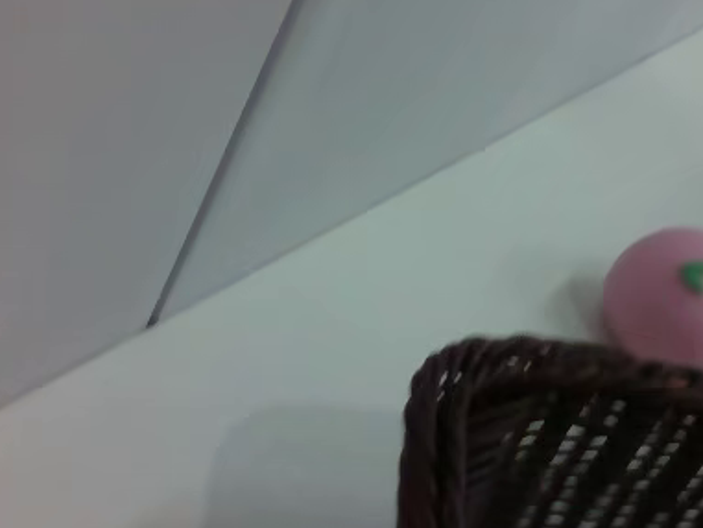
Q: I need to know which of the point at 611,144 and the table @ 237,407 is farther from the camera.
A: The point at 611,144.
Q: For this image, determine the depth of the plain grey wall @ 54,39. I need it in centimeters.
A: 23.4 cm.
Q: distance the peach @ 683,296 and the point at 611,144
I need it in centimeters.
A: 16.3 cm.
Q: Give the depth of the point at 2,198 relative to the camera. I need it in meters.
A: 0.263 m.
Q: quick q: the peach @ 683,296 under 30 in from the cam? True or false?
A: True.
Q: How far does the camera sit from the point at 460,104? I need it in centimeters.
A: 46.6 cm.
